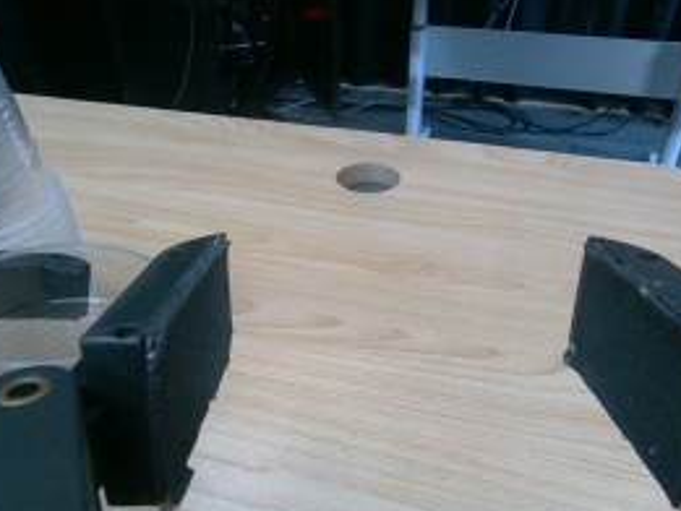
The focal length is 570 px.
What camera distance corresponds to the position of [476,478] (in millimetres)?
232

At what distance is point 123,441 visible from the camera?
0.237ft

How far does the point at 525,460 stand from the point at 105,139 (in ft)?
1.448

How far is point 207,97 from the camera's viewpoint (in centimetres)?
168.8

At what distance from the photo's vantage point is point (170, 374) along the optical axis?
75 millimetres

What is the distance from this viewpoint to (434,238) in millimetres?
374

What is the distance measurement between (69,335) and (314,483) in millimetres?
111

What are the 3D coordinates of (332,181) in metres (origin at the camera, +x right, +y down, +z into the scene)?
(-0.006, -0.058, 0.442)

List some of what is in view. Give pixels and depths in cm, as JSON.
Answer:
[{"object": "cup", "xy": [14, 311], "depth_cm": 19.0}]

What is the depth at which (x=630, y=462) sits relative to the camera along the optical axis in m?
0.236

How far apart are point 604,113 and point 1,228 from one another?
217.9 centimetres

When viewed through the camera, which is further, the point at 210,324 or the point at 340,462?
the point at 340,462

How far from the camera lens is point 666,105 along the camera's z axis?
76.83 inches

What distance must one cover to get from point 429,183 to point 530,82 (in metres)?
1.370

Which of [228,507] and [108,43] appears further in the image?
[108,43]

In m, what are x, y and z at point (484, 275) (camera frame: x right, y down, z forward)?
(0.087, 0.012, 0.342)

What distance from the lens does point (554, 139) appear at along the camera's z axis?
1879 mm

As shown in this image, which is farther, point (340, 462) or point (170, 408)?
point (340, 462)
